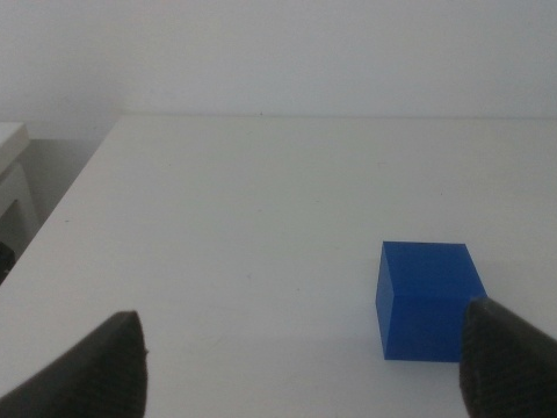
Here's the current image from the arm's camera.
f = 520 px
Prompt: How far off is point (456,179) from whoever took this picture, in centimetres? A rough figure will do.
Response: roughly 50 cm

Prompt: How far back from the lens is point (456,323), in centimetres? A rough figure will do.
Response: roughly 29 cm

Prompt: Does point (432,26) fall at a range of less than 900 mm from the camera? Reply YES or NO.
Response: YES

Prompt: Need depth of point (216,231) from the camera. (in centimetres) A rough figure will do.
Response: roughly 43 cm

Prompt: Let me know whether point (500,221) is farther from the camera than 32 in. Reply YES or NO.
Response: NO

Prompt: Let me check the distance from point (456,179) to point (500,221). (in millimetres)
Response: roughly 76 mm

